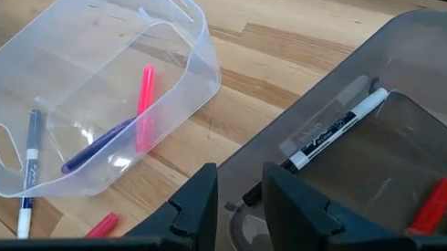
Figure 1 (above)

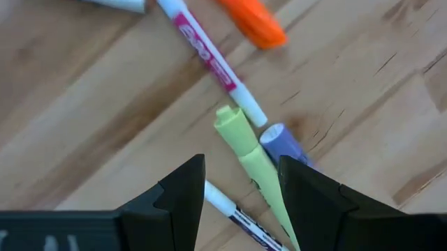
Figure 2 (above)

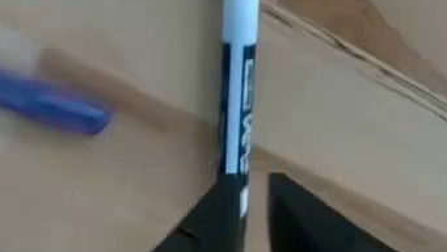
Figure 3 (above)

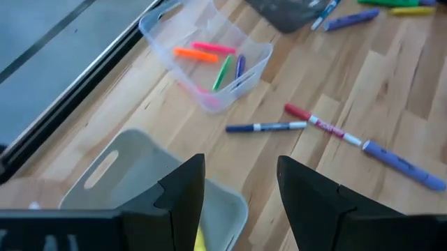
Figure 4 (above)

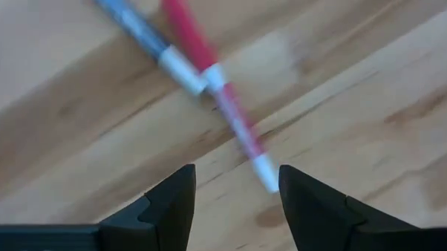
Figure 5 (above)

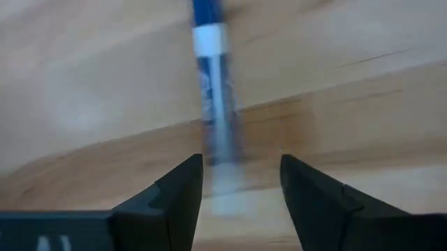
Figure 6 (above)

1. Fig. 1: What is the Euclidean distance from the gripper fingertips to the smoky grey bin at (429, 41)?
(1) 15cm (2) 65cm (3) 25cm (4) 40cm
1
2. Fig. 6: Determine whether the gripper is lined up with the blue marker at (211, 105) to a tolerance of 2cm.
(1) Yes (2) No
2
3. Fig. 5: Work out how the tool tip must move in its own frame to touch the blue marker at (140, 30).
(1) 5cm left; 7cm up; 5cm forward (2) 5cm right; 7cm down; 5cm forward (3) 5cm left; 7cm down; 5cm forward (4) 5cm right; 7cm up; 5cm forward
1
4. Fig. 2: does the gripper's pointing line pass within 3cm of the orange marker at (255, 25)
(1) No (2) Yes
1
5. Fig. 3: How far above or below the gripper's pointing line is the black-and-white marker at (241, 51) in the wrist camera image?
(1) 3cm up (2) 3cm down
1
